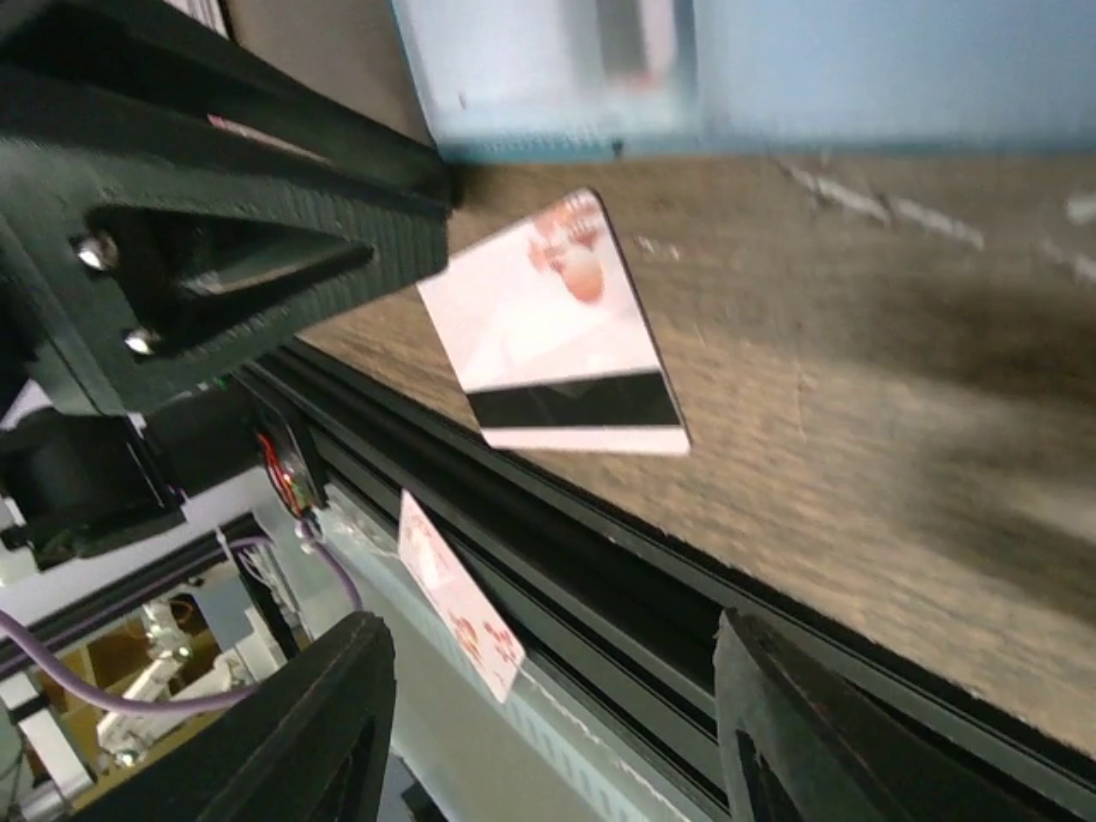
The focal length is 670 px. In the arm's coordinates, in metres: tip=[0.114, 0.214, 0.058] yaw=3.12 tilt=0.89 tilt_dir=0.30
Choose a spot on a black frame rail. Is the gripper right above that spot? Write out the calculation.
Black frame rail: pixel (685, 600)
Spot straight below the gripper: (769, 487)
Gap right in the image ≈ -0.015 m
Gap up in the image ≈ -0.054 m
Image right, in the arm's axes = (cos(yaw), sin(yaw)) = (cos(3.12), sin(3.12)) = (-1.000, 0.022)
Image up, in the arm's axes = (-sin(yaw), cos(yaw)) = (-0.022, -1.000)
Move = gap right * image right + gap up * image up = -0.015 * (-1.000, 0.022) + (-0.054) * (-0.022, -1.000) = (0.016, 0.054) m
Goal = tip + move = (0.114, 0.214) + (0.016, 0.054) = (0.130, 0.268) m
Length of the move = sqrt(0.016^2 + 0.054^2) = 0.056 m
Lined up (within 0.02 m)? 0.056 >= 0.02, so no
